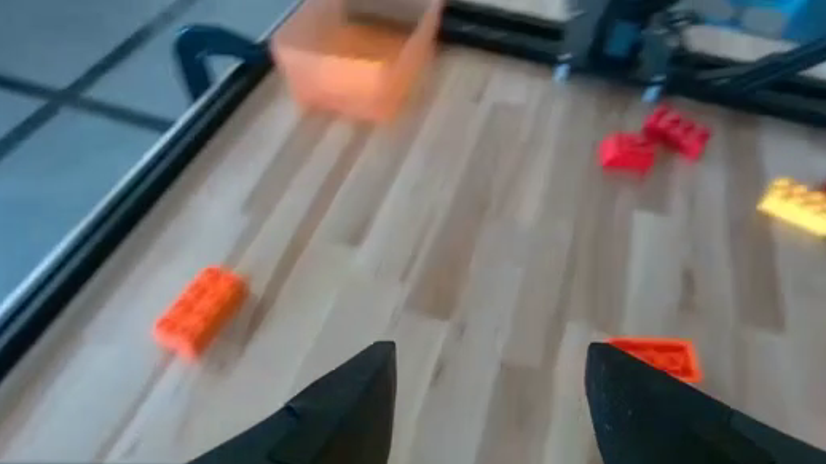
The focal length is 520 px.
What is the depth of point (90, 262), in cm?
39.5
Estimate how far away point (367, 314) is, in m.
0.396
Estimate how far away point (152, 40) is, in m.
2.120
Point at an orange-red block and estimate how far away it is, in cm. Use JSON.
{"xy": [211, 300], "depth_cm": 37.0}
